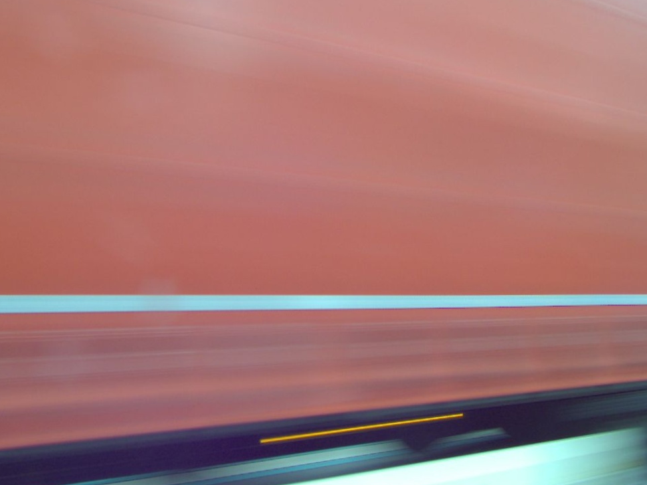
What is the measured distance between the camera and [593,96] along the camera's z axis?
11.7 feet

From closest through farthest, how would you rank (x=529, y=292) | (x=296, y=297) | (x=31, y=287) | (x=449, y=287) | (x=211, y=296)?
(x=31, y=287)
(x=211, y=296)
(x=296, y=297)
(x=449, y=287)
(x=529, y=292)

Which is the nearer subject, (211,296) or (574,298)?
(211,296)

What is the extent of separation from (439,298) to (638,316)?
1418 millimetres

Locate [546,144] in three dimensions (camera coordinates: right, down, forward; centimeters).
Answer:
(107, -45, 337)

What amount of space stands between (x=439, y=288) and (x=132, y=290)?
54.6 inches

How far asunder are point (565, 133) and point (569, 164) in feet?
0.50

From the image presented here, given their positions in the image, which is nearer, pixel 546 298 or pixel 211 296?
pixel 211 296

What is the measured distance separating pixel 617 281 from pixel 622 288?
6cm

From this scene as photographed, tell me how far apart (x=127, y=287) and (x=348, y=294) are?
88 cm

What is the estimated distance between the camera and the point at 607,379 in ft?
11.5

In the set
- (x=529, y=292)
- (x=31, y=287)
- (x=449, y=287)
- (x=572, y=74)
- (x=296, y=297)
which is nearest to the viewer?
(x=31, y=287)

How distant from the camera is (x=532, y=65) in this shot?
11.0 ft

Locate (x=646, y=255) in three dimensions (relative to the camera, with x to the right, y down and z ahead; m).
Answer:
(1.73, 0.07, 3.77)

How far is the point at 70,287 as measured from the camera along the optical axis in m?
1.92

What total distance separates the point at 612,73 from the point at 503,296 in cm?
146

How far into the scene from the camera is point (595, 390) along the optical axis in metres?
3.72

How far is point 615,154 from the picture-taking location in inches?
146

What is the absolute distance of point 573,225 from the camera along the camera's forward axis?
137 inches

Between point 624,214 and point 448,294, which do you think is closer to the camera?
point 448,294

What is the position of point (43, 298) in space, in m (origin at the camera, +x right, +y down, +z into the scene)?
(-0.84, 0.16, 1.88)

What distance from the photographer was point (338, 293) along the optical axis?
2.53m

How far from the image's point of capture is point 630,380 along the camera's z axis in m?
3.60
